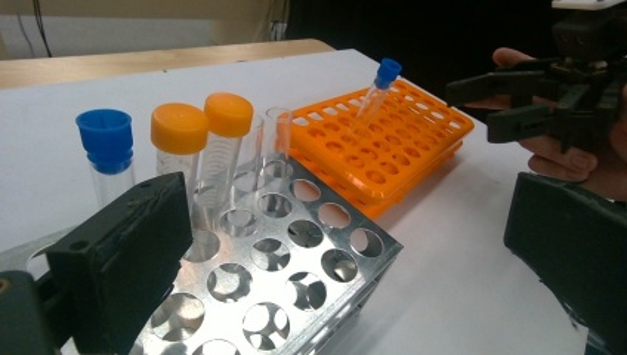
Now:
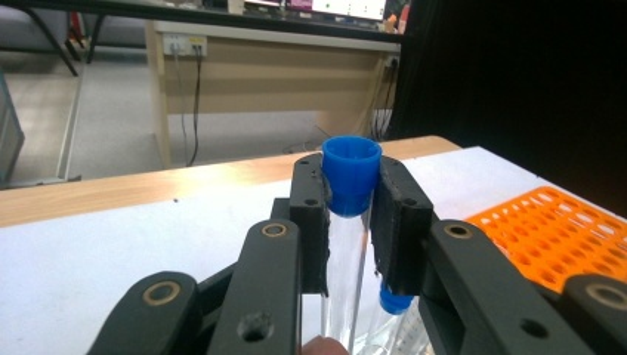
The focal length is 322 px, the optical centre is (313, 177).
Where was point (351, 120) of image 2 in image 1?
[247, 32]
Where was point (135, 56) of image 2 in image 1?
out of view
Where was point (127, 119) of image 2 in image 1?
out of view
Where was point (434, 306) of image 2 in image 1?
on the gripper
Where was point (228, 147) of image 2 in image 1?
hidden
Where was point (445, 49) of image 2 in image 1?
out of view
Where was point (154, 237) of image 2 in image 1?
out of view
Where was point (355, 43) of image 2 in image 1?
out of view
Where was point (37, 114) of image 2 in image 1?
out of view
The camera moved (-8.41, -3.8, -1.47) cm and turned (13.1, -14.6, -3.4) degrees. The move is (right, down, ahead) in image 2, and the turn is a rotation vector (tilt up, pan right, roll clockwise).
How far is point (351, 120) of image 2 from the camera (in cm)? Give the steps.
Same point in image 1: (247, 32)
Lens distortion: small
With the camera's turn undone = (247, 32) rotated by (-13.1, 14.6, 3.4) degrees = (338, 114)
Shift in x = 338 - 351 = -13 px
Pixels from centre = 338 - 313 = 25 px
Depth = (focal length × move right - pixels from centre × move ahead) / shift = (322 × (-8.41) - 25 × (-1.47)) / (-13) = (-2708.02 - (-36.75)) / (-13) = -2671.27 / (-13) = 205.5 cm
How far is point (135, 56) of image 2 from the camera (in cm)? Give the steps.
Same point in image 1: out of view, so can't triangulate
Depth by eye ≈ 373.2 cm
